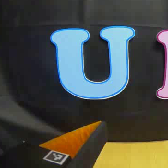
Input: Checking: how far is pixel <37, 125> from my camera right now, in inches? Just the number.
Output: 25.7
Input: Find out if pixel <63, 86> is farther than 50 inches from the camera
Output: no
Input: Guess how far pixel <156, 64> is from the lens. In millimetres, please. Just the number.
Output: 418
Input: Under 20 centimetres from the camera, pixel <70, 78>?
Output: no
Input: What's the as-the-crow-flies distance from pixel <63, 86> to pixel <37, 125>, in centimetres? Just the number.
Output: 29.8
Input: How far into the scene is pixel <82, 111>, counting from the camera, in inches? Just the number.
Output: 21.9
